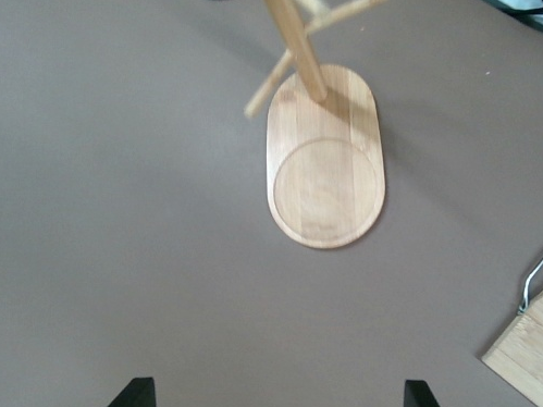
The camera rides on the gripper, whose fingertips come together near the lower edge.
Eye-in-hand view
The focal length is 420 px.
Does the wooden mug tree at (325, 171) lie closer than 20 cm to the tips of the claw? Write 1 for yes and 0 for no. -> 0
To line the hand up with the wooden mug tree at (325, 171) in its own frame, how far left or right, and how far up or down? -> 3.3 cm right, then 11.8 cm up
